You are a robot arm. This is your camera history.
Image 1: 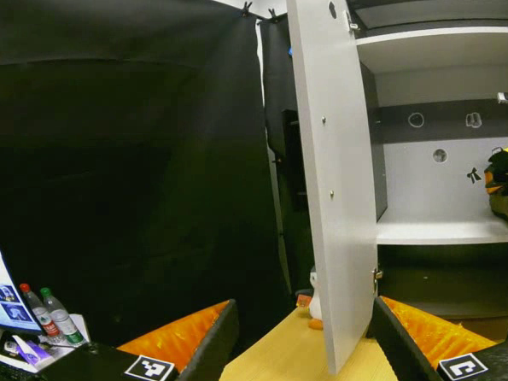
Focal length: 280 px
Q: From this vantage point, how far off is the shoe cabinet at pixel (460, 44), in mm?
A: That's 351 mm.
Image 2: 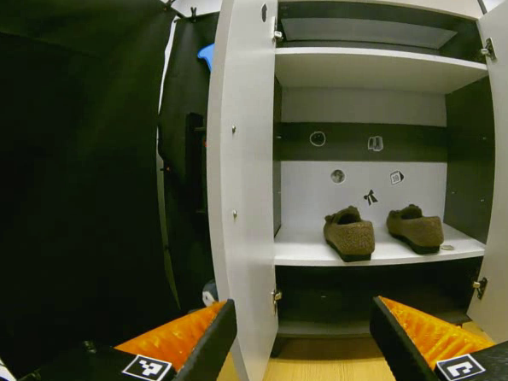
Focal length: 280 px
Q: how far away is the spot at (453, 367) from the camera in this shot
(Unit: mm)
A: I'd estimate 53 mm.
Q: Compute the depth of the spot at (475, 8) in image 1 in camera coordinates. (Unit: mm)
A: 354 mm, roughly.
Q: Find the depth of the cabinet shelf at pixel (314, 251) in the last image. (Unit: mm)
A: About 523 mm from the camera.
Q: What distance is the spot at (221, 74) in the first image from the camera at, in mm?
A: Its depth is about 969 mm.
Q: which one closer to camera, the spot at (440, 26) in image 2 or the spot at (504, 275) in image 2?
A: The spot at (504, 275) in image 2, by the look of it.
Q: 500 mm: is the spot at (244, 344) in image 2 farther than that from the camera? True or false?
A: False.
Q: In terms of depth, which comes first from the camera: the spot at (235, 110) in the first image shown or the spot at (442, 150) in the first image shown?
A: Going with the spot at (442, 150) in the first image shown.
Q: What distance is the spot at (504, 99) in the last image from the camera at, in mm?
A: Roughly 309 mm from the viewpoint.
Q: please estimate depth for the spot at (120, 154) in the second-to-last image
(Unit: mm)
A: 750 mm or so.
